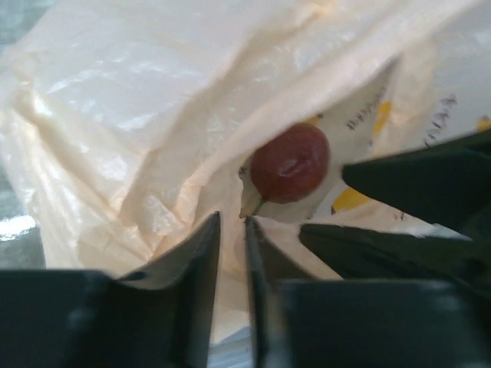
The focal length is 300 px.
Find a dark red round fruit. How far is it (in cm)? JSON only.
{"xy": [288, 168], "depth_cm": 22.5}
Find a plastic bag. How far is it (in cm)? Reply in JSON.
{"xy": [121, 164], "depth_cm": 14.2}
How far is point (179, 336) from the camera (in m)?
0.062
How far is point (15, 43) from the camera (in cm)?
19.6
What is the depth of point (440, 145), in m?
0.138
